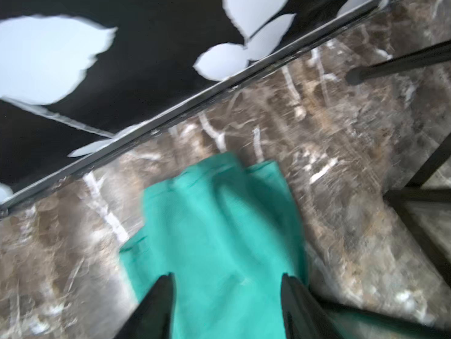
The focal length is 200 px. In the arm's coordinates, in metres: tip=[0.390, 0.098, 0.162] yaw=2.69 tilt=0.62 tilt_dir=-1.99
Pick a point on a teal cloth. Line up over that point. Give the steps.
Teal cloth: at (222, 233)
Where the gripper would land: (234, 244)
Error right in the image ~ -0.011 m
Error up in the image ~ 0.009 m
Image right, in the arm's axes = (cos(yaw), sin(yaw)) = (cos(2.69), sin(2.69)) = (-0.900, 0.436)
Image up, in the arm's axes = (-sin(yaw), cos(yaw)) = (-0.436, -0.900)
Move = error right * image right + error up * image up = -0.011 * (-0.900, 0.436) + 0.009 * (-0.436, -0.900) = (0.006, -0.013) m
New position = tip + move = (0.390, 0.098) + (0.006, -0.013) = (0.396, 0.085) m
Distance to move = sqrt(0.006**2 + (-0.013)**2) = 0.014 m
Lined up to begin with (within 0.02 m)? 0.014 < 0.02, so yes
